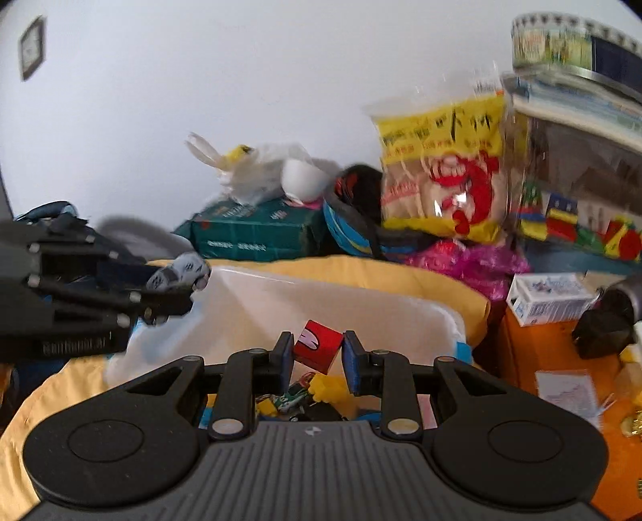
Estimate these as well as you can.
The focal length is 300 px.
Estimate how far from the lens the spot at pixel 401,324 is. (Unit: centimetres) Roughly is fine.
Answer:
roughly 26 cm
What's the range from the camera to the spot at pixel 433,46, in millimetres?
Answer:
roughly 370 mm
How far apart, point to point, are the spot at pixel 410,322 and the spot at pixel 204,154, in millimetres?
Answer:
roughly 402 mm
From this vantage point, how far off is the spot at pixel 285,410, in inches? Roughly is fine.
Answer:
roughly 11 in
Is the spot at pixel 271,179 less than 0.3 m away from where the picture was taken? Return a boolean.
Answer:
false
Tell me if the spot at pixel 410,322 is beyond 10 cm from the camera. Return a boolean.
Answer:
true
